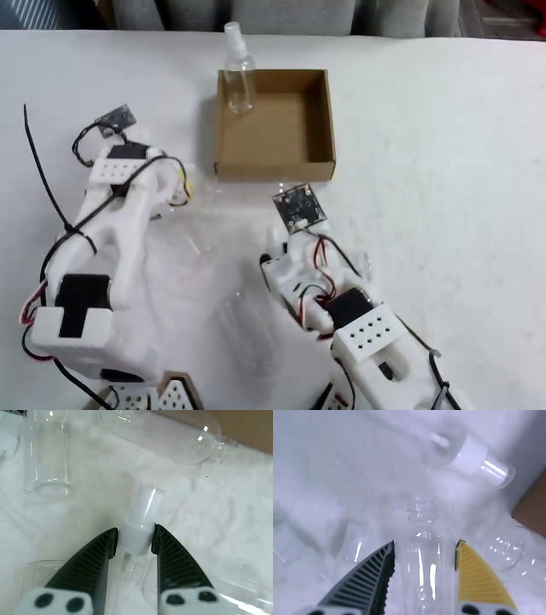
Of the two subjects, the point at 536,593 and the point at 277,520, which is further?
the point at 536,593

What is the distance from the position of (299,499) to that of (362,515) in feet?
0.14

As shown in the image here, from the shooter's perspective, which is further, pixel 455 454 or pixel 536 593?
pixel 536 593

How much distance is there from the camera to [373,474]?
130 mm

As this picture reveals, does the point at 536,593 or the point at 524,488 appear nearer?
the point at 524,488

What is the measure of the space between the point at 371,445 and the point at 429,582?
4.27 inches

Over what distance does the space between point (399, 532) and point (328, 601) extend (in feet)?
0.24

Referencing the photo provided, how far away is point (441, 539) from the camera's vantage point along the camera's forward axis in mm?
149

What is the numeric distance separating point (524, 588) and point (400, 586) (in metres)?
0.11

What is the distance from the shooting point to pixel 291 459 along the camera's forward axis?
124 millimetres

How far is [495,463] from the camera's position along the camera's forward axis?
13.3 cm

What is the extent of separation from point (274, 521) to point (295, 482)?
0.03 metres

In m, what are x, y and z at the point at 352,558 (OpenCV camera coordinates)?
(-0.044, 0.034, 0.149)

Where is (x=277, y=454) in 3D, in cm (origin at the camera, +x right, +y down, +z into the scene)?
(-8.4, -3.8, 12.2)

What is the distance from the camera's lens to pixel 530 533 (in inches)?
6.03

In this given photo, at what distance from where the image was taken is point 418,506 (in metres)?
0.14

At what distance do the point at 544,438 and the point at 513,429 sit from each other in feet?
0.08

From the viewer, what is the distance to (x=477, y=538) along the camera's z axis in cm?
15.1

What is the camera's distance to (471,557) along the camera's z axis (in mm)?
106

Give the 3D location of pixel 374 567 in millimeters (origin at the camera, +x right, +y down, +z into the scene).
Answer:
(-19, 28, 101)

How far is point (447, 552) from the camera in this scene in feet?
0.50
